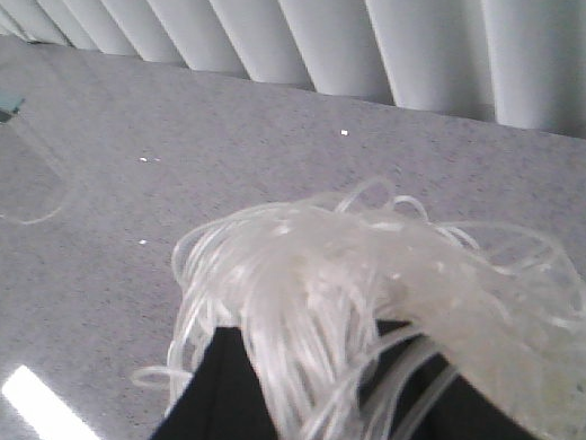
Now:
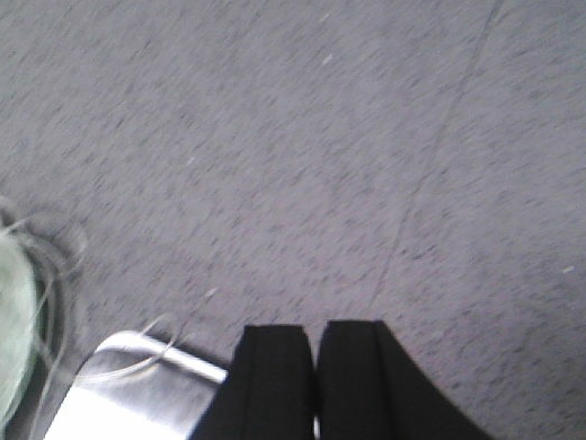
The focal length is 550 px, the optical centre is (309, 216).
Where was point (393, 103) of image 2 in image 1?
out of view
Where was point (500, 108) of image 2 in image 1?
out of view
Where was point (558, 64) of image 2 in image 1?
out of view
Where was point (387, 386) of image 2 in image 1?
on the gripper
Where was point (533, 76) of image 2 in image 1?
out of view
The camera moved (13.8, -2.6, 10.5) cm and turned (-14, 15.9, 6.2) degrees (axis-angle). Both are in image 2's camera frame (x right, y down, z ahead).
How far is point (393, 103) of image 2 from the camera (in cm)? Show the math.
Match in image 1: out of view, so can't triangulate
Depth ≈ 36.6 cm
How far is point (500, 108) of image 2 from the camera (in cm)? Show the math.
Match in image 1: out of view, so can't triangulate
Depth ≈ 34.7 cm
